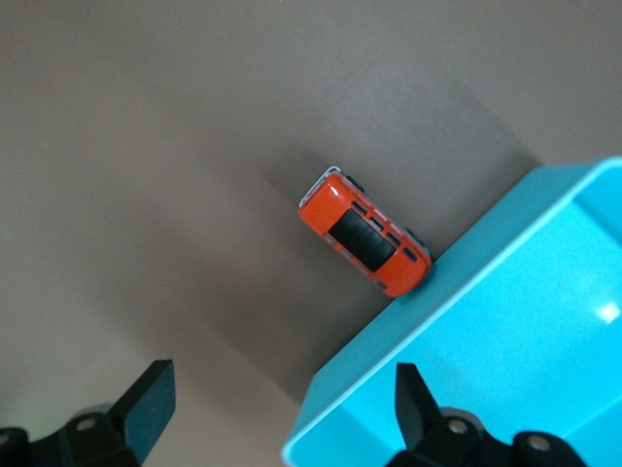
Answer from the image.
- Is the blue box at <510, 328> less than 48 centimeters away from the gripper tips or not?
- yes
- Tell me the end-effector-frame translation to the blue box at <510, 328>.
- right by 19.8 centimeters, then down by 4.9 centimeters, then forward by 18.1 centimeters
